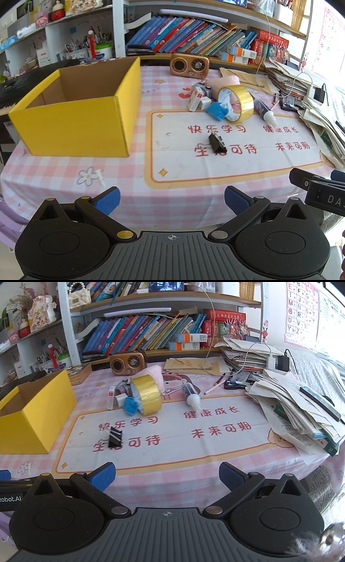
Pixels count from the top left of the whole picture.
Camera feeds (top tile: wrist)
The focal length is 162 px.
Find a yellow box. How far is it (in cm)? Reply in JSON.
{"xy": [75, 129], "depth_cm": 22.1}
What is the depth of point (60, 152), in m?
0.259
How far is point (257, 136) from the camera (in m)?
0.335
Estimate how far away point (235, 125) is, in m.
0.356
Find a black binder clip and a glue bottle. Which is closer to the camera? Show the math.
Black binder clip: pixel (217, 143), depth ≈ 29.1 cm
Glue bottle: pixel (266, 112), depth ≈ 36.7 cm
Compare the depths: 29.1 < 36.7
Closer: black binder clip
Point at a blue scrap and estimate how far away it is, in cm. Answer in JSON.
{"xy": [216, 110], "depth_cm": 35.4}
